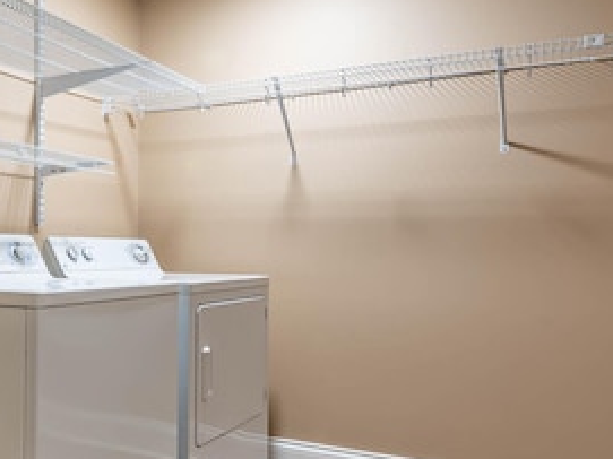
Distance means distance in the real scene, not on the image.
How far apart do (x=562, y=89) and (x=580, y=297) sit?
0.73 metres

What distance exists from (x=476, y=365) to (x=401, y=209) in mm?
643

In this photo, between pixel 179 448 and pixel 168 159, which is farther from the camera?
pixel 168 159

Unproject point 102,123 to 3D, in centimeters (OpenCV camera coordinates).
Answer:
(-91, -47, 278)

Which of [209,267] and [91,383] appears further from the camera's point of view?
[209,267]

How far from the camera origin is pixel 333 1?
279 cm

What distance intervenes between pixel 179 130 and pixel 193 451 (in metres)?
1.53

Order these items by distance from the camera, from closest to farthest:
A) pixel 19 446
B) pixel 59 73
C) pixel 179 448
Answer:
pixel 19 446 → pixel 179 448 → pixel 59 73

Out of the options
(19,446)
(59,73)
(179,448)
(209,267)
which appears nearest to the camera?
(19,446)

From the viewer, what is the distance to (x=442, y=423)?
2.59 metres

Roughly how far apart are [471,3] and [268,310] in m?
1.40

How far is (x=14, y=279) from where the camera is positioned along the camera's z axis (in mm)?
1877

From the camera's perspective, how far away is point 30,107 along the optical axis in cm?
231

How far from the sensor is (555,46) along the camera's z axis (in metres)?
2.38

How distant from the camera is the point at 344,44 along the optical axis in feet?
9.08

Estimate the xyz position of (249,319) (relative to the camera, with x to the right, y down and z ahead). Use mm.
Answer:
(-224, 338, 2405)

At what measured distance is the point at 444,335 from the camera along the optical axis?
260 centimetres

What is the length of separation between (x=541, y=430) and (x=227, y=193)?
1.52 meters

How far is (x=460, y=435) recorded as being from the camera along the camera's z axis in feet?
8.42

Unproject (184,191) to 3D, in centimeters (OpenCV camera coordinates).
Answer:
(-58, -18, 295)

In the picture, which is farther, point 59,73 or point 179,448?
point 59,73

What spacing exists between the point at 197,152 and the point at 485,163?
120 cm

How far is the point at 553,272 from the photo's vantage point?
2505 mm
